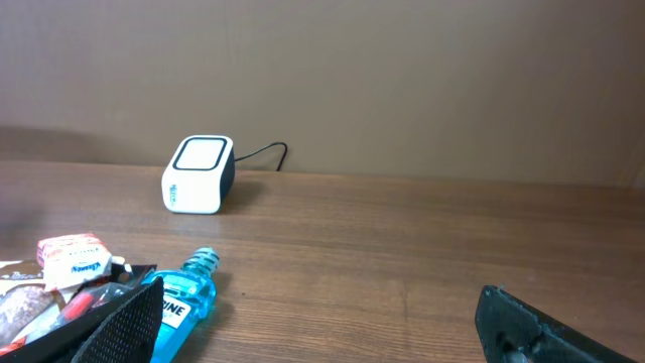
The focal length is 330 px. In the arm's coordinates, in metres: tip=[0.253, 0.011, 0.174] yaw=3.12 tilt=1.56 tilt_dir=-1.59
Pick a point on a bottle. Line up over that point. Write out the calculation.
Bottle: at (176, 303)
Where the gripper would land: below the picture
Offset right in the picture ≈ -0.127 m
Offset up in the picture ≈ 0.145 m
Picture right, in the arm's axes = (cos(yaw), sin(yaw)) = (cos(3.12), sin(3.12)) = (-1.000, 0.022)
Picture up, in the arm's axes = (-sin(yaw), cos(yaw)) = (-0.022, -1.000)
Move = offset right × picture right + offset up × picture up = -0.127 × (-1.000, 0.022) + 0.145 × (-0.022, -1.000) = (0.124, -0.148) m
Target = tip + move = (0.253, 0.011) + (0.124, -0.148) = (0.377, -0.137) m
Length of the move = √(0.124² + (-0.148)²) = 0.193 m
Lined up before moving (within 0.02 m)? 0.193 ≥ 0.02, so no
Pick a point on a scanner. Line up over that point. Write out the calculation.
Scanner: at (199, 173)
Where the gripper would land: below the picture
Offset right in the picture ≈ -0.179 m
Offset up in the picture ≈ 0.365 m
Picture right, in the arm's axes = (cos(yaw), sin(yaw)) = (cos(3.12), sin(3.12)) = (-1.000, 0.022)
Picture up, in the arm's axes = (-sin(yaw), cos(yaw)) = (-0.022, -1.000)
Move = offset right × picture right + offset up × picture up = -0.179 × (-1.000, 0.022) + 0.365 × (-0.022, -1.000) = (0.171, -0.369) m
Target = tip + move = (0.253, 0.011) + (0.171, -0.369) = (0.424, -0.358) m
Length of the move = √(0.171² + (-0.369)²) = 0.407 m
Lined up before moving (within 0.02 m)? 0.407 ≥ 0.02, so no
